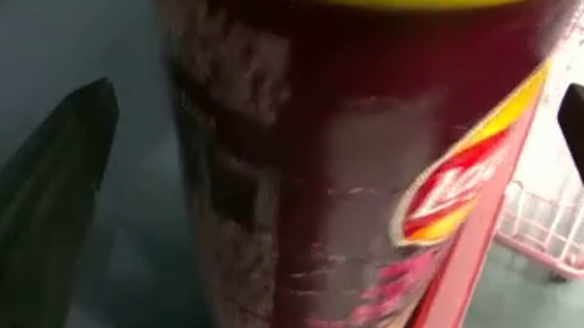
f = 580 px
1. Are the camera and the spot at pixel (135, 41) less than 15 centimetres apart?
no
2. What's the distance to the spot at pixel (384, 49) from the camera position?
I'd estimate 6.2 centimetres.
3. The spot at pixel (20, 4) is how far from the camera?
Its depth is about 35.5 centimetres.
4. The spot at pixel (293, 290): less than 5 centimetres from camera?
no
5. If I'm looking through this camera, how far away is the spot at pixel (370, 86)?
That's 6.7 centimetres.
6. How far is the spot at pixel (218, 232) from where the picture was taken?
10.8 centimetres.
7. Please give distance of the spot at pixel (20, 4) from the spot at pixel (293, 290).
Around 32.2 centimetres.
8. Tell me the distance from the camera to the spot at pixel (28, 99).
The spot at pixel (28, 99) sits about 31.3 centimetres away.
